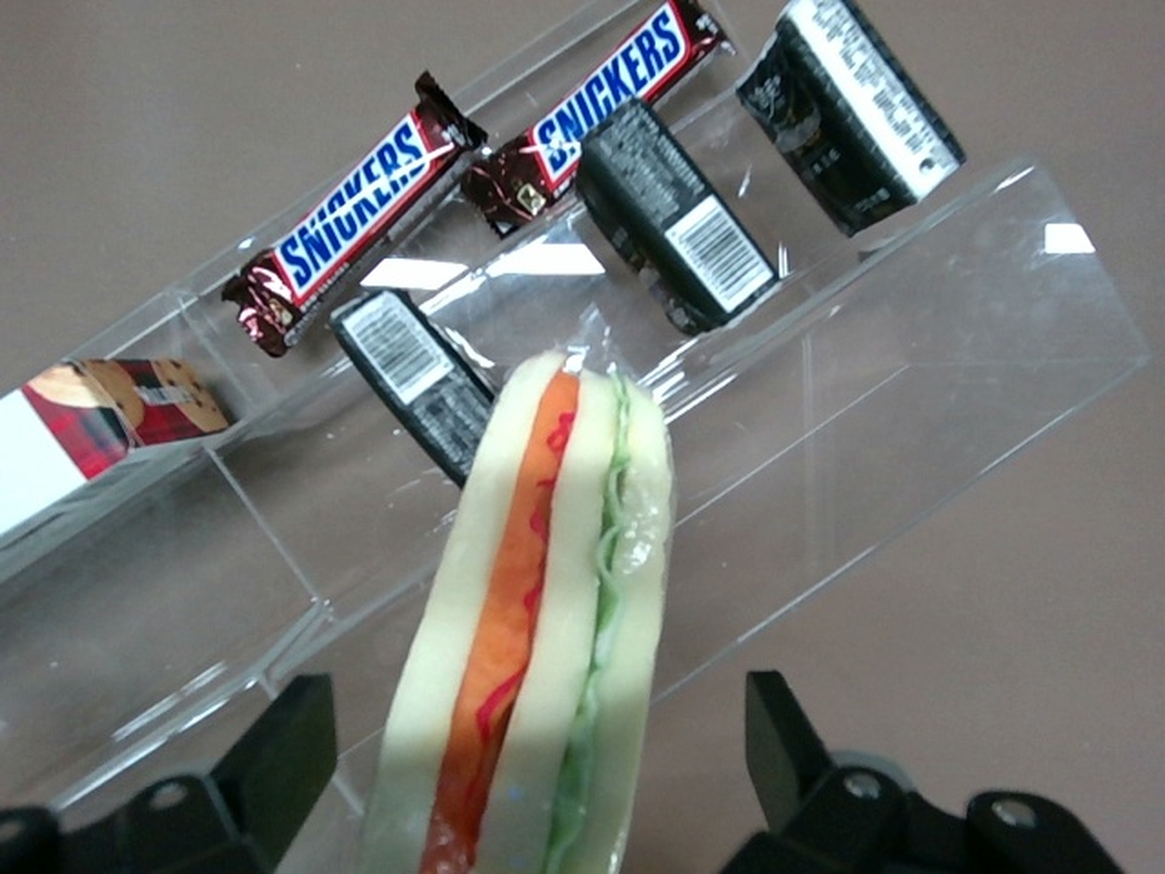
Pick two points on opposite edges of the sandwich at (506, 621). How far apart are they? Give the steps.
True size ≈ 5.0 cm
Edge pixels: (427, 608), (655, 646)
Apparent size = sqrt((655 - 427)^2 + (646 - 608)^2) = 231 px
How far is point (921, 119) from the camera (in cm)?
22.0
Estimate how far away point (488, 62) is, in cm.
35.0
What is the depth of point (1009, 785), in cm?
38.5
